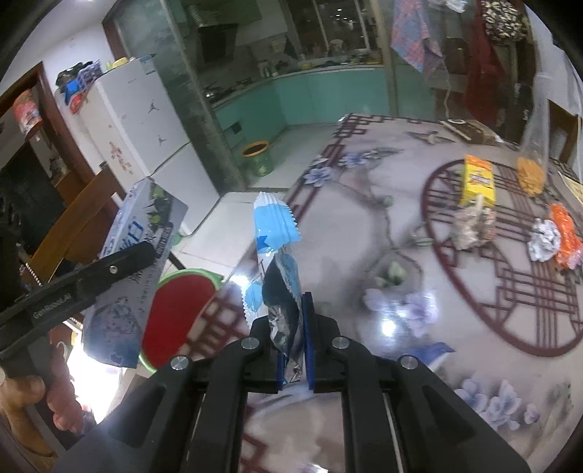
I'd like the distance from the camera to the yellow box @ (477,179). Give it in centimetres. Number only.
25.7
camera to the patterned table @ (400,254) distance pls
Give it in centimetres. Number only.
26.2
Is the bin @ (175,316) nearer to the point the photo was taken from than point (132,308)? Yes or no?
no
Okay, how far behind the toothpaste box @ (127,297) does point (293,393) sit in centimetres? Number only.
6.0
